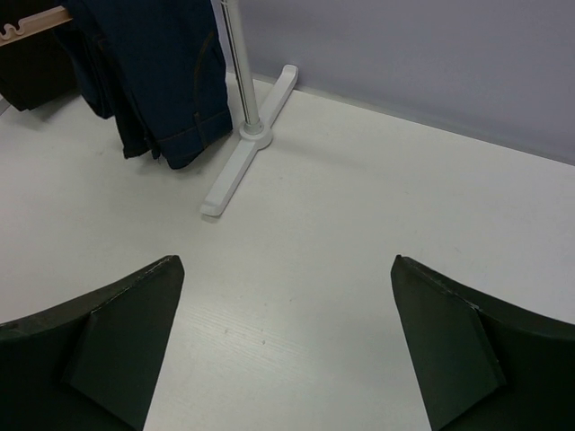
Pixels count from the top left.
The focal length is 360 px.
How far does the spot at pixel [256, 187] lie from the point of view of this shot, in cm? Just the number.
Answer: 60.2
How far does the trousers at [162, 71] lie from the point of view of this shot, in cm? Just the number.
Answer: 48.6
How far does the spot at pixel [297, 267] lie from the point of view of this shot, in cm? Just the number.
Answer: 52.7
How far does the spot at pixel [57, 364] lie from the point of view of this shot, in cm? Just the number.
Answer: 7.1
